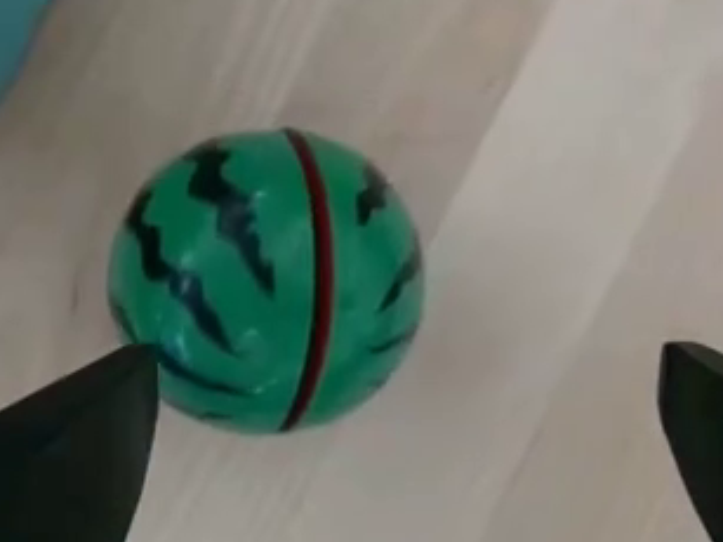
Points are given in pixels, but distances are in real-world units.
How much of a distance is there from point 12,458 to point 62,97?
12.9cm

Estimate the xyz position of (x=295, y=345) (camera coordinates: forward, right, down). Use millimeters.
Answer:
(130, -11, 12)

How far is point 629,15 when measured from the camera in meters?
0.19

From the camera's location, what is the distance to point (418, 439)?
0.19 metres

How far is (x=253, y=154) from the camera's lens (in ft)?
0.44

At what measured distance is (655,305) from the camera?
0.648 feet

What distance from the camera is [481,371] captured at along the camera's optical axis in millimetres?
193

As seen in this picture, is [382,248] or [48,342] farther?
[48,342]

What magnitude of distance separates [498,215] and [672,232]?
0.150ft

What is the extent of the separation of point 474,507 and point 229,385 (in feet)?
0.30

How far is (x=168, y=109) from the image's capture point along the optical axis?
18.0 centimetres

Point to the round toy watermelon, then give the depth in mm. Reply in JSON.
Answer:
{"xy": [267, 279], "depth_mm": 127}

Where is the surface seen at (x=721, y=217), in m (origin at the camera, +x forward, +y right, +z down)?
(0.198, 0.092, -0.014)

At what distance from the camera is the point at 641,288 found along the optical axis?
0.20 m

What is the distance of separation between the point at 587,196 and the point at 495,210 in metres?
0.02

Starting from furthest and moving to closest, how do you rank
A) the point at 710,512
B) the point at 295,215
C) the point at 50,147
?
the point at 50,147, the point at 295,215, the point at 710,512

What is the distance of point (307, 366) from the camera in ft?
0.43

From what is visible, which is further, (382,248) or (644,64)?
(644,64)
